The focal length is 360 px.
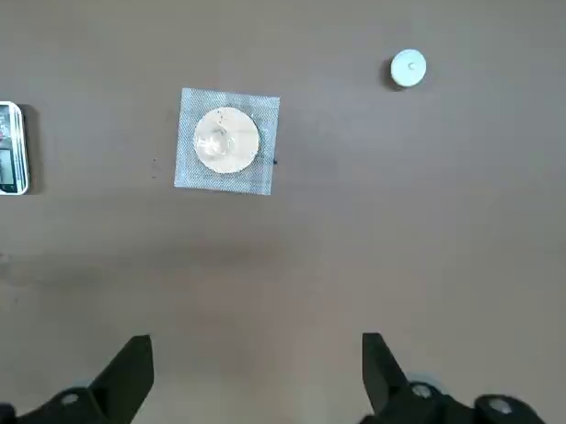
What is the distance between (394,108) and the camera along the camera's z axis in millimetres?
568

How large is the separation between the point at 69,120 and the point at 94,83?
0.243 feet

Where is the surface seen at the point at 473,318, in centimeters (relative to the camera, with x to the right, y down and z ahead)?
(33.5, 18.8, 62.5)

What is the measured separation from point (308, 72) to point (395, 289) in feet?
1.282

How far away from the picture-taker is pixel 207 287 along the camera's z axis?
24.52 inches

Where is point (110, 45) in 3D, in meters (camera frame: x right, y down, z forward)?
(-0.273, -0.264, 0.558)

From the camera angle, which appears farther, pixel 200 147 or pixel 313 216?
pixel 313 216

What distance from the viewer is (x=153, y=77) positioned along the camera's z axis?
1.855 ft

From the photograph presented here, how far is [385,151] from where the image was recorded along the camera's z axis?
0.580m

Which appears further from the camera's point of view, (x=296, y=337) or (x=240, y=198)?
(x=296, y=337)

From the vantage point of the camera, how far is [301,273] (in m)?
0.616

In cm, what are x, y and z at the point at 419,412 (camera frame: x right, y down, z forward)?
(3.4, 5.0, 8.8)

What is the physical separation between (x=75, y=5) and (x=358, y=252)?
60.1 cm

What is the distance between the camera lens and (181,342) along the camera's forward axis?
0.641 m

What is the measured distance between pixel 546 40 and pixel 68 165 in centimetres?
78.7

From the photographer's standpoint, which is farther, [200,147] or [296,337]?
[296,337]

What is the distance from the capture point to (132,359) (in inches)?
5.05

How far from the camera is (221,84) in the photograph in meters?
0.566

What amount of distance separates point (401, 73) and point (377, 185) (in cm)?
17.5

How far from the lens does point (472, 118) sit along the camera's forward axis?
568 mm

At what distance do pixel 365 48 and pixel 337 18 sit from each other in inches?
2.47
